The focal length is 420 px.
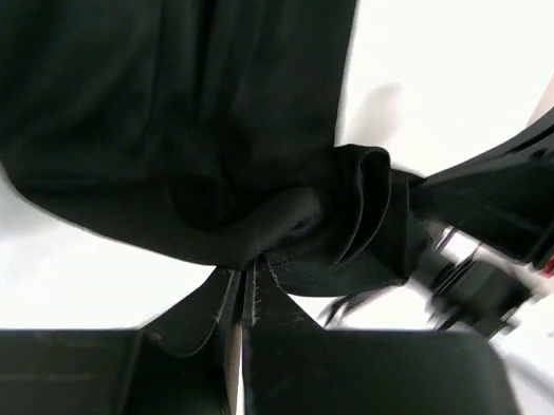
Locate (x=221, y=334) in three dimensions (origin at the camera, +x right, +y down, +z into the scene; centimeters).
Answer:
(-1.1, 2.6, 8.3)

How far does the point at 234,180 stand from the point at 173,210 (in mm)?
48

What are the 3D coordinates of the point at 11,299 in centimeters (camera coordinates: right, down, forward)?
(-14.5, 5.0, 21.9)

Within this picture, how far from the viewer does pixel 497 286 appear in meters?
0.450

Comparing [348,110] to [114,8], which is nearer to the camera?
[114,8]

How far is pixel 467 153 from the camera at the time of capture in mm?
530

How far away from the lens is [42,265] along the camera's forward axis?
22.1 centimetres

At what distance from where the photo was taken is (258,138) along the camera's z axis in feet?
0.843

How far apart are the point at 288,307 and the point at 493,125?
53.3 centimetres

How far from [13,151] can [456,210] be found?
248 mm

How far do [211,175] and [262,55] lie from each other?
2.92 inches

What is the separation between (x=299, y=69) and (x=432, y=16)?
146mm

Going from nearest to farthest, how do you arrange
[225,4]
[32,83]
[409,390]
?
1. [409,390]
2. [32,83]
3. [225,4]

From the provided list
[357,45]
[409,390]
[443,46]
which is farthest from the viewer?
[443,46]

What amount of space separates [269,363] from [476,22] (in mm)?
426

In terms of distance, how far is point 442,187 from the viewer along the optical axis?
265mm

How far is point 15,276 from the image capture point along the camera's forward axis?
21.4 centimetres

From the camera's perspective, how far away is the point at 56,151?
187 millimetres

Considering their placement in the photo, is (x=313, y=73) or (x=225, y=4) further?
(x=313, y=73)

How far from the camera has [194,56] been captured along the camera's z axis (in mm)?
210

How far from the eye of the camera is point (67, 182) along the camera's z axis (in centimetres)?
19.5

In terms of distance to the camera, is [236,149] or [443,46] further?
[443,46]

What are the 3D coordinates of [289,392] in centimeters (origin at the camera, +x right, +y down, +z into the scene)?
(0.1, 1.4, 3.1)
